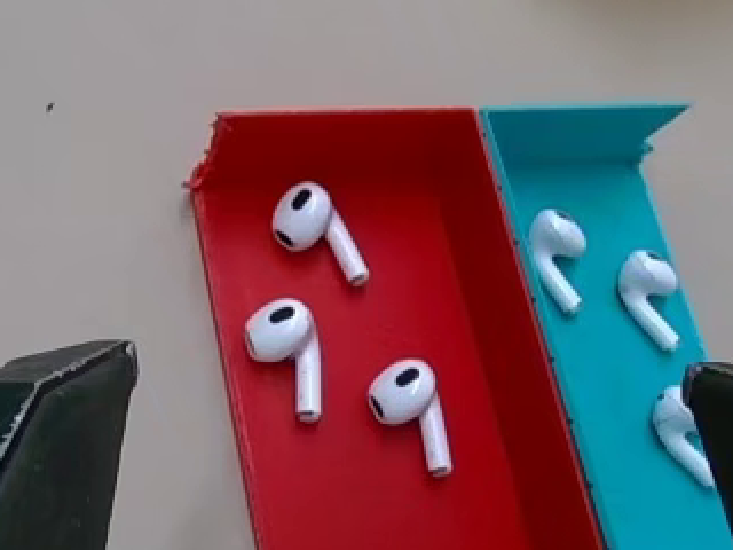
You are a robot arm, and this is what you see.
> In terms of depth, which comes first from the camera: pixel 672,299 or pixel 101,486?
pixel 101,486
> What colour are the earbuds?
White with black details
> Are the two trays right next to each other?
Yes, side by side
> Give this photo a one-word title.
Earbuds
